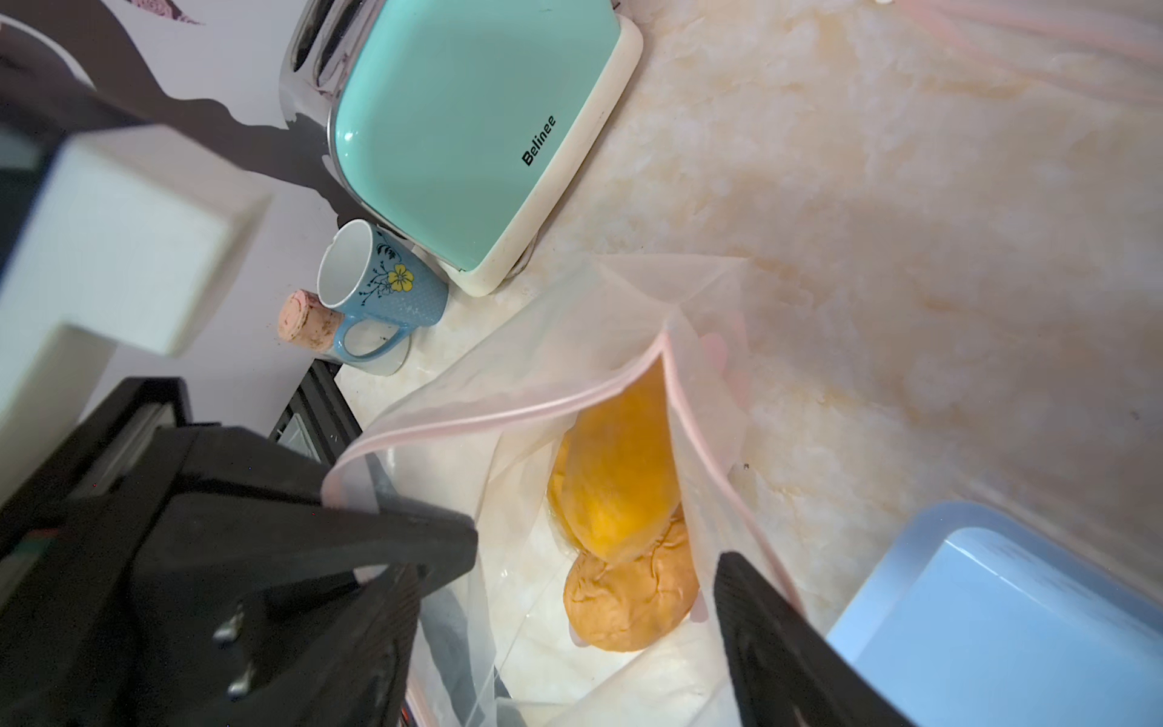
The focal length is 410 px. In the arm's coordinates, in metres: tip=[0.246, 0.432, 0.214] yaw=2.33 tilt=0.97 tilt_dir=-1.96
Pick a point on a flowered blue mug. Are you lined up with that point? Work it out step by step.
Flowered blue mug: pixel (377, 283)
Spot straight below the gripper: (729, 549)
Offset right in the picture ~ -0.251 m
Offset up in the picture ~ 0.196 m
Picture right, in the arm's axes = (cos(yaw), sin(yaw)) = (cos(2.33), sin(2.33)) = (-0.688, 0.725)
Picture up, in the arm's axes = (-sin(yaw), cos(yaw)) = (-0.725, -0.688)
Move = offset right * picture right + offset up * picture up = -0.251 * (-0.688, 0.725) + 0.196 * (-0.725, -0.688) = (0.031, -0.317) m
New position = tip + move = (0.246, 0.432) + (0.031, -0.317) = (0.277, 0.115) m
Length of the move = sqrt(0.031**2 + (-0.317)**2) = 0.319 m
Lined up (within 0.02 m)? 0.319 >= 0.02, so no
